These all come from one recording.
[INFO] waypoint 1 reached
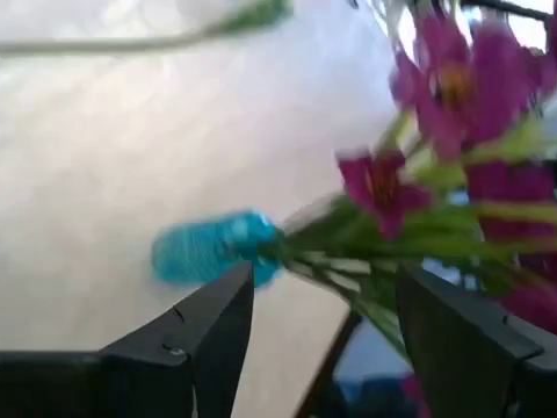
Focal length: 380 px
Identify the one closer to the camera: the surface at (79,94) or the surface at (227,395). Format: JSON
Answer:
{"value": "surface at (227,395)"}
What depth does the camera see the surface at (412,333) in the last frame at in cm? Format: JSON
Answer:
{"value_cm": 7.9}
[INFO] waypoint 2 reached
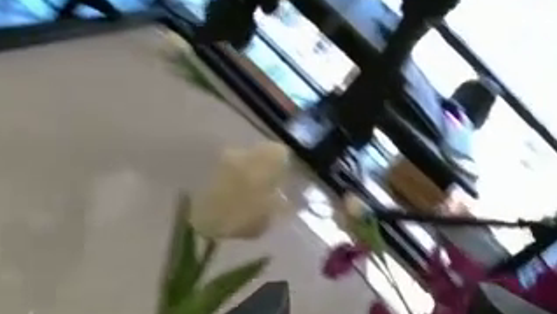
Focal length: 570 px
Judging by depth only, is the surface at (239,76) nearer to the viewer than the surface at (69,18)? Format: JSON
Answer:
{"value": false}
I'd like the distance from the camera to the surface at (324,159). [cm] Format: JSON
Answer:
{"value_cm": 103.4}
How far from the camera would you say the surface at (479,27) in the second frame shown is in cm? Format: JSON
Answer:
{"value_cm": 329.5}
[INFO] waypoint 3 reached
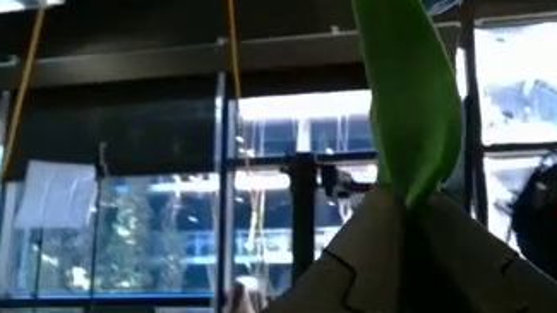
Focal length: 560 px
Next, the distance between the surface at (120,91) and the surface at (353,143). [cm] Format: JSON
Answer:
{"value_cm": 135.4}
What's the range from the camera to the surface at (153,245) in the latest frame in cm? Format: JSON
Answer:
{"value_cm": 314.7}
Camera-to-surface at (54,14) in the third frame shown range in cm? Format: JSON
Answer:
{"value_cm": 328.4}
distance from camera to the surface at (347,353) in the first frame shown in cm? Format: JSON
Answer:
{"value_cm": 49.8}
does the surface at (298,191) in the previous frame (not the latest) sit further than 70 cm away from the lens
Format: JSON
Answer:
{"value": true}
